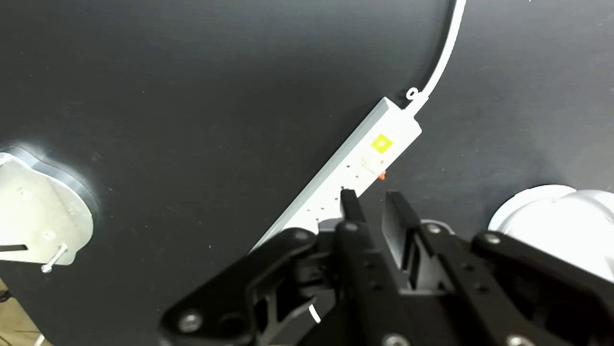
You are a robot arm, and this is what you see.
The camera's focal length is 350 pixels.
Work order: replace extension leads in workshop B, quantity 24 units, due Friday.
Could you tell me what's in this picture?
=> A black robot gripper is over a dark surface with a white power strip and its cord in the middle, a pale rounded object on the left and a white round object on the right.
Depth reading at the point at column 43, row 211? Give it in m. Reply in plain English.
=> Measured from the camera, the point at column 43, row 211 is 0.475 m away.
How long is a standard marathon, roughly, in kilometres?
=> About 42 kilometres
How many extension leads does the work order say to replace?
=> 24 units
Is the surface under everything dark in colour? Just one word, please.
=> Yes
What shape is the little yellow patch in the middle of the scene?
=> The yellow patch is square.
